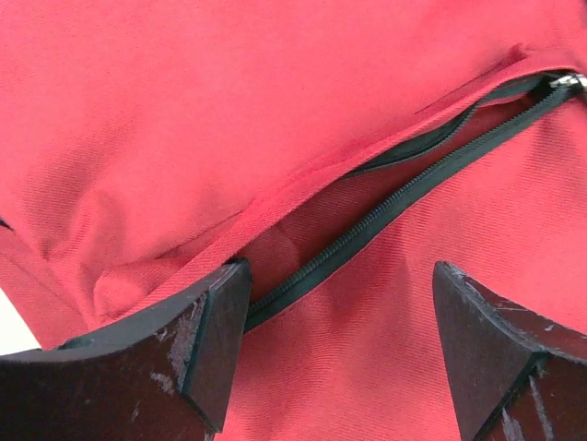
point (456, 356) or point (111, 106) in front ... Point (456, 356)
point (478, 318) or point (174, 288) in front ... Point (478, 318)
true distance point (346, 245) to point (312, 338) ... 4.1 centimetres
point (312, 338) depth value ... 16.5 centimetres
